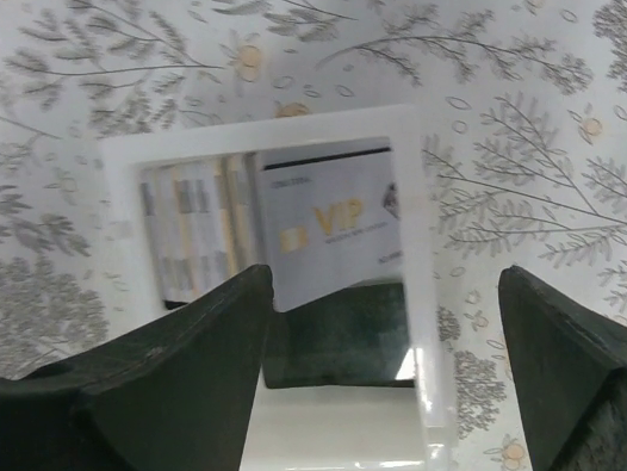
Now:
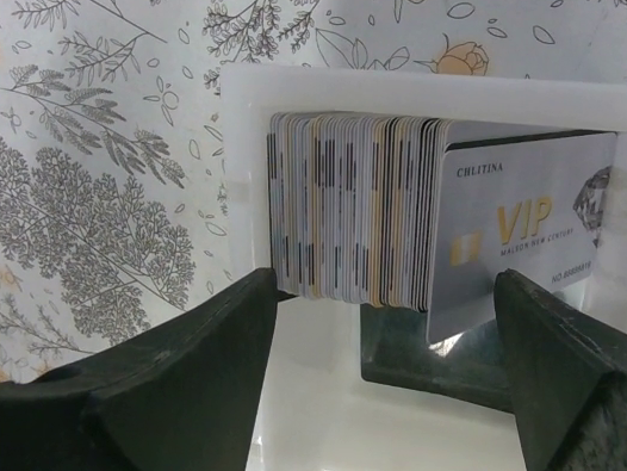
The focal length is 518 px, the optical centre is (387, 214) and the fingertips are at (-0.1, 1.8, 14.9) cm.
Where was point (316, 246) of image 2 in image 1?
[189, 259]
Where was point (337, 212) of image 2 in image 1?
[200, 230]
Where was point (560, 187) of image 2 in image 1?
[366, 191]
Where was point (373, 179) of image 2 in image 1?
[220, 201]
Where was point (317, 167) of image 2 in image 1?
[179, 201]
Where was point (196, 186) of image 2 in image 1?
[100, 252]
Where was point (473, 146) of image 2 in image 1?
[283, 166]
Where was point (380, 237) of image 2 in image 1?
[232, 242]
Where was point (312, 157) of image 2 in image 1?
[175, 194]
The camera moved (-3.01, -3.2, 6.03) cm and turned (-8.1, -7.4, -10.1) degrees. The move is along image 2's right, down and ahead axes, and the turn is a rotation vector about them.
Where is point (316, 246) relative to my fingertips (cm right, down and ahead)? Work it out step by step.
Match in image 1: (189, 259)
Lens distortion: small
Corrected for the turn = (189, 259) rotated by (8.1, 7.4, 10.1) degrees = (264, 157)
Parallax in y = 157 - 246 = -89 px
Pixels from centre = 157 - 214 = -57 px
Depth = (focal length * move down - pixels from centre * move ahead) / parallax = (518 * (-3.2) - (-57) * 6.03) / (-89) = (-1657.6 - (-343.71)) / (-89) = -1313.89 / (-89) = 14.8 cm
Right of the camera = (x - centre x) * depth / focal length = (316 - 387) * 14.8 / 518 = -2.0 cm
Down from the camera = (y - centre y) * depth / focal length = (246 - 214) * 14.8 / 518 = 0.9 cm
Offset = (right, down, depth) - fingertips = (-2.0, 0.9, 14.8) - (-0.1, 1.8, 14.9) = (-1.9, -0.9, -0.1) cm
Would the fingertips close on that exact spot? maybe
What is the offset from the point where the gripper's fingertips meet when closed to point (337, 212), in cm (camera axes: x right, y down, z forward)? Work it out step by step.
Match in image 1: (200, 230)
Lens distortion: small
Corrected for the turn = (200, 230) rotated by (8.1, 7.4, 10.1) degrees = (277, 131)
Parallax in y = 131 - 212 = -81 px
Pixels from centre = 131 - 214 = -83 px
Depth = (focal length * move down - pixels from centre * move ahead) / parallax = (518 * (-3.2) - (-83) * 6.03) / (-81) = (-1657.6 - (-500.49)) / (-81) = -1157.11 / (-81) = 14.3 cm
Right of the camera = (x - centre x) * depth / focal length = (337 - 387) * 14.3 / 518 = -1.4 cm
Down from the camera = (y - centre y) * depth / focal length = (212 - 214) * 14.3 / 518 = -0.1 cm
Offset = (right, down, depth) - fingertips = (-1.4, -0.1, 14.3) - (-0.1, 1.8, 14.9) = (-1.3, -1.9, -0.6) cm
Would the fingertips close on that exact spot? maybe
